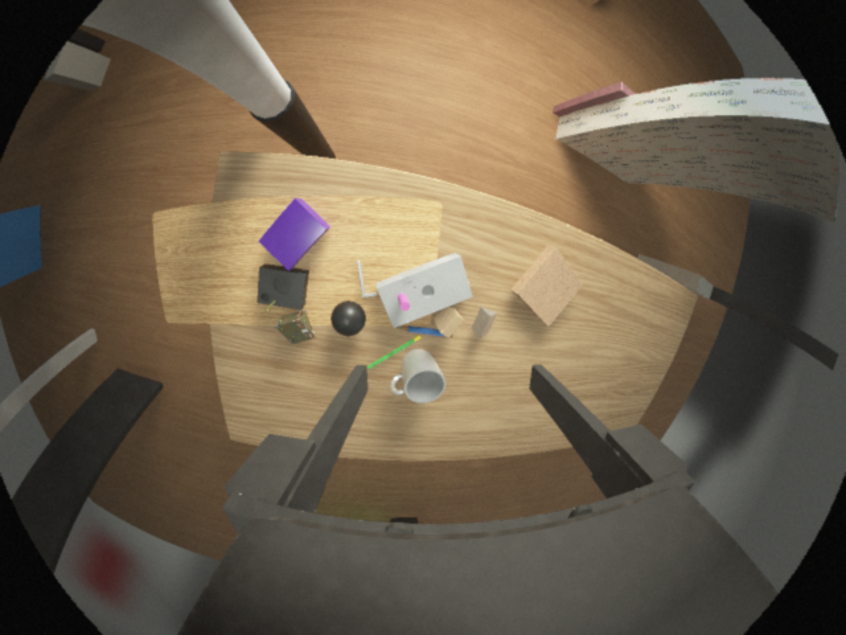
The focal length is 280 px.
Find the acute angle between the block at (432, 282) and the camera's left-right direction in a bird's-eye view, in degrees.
19°
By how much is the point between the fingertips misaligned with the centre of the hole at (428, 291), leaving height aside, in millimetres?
96 mm
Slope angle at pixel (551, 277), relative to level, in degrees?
0°
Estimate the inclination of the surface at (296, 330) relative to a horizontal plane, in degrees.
38°
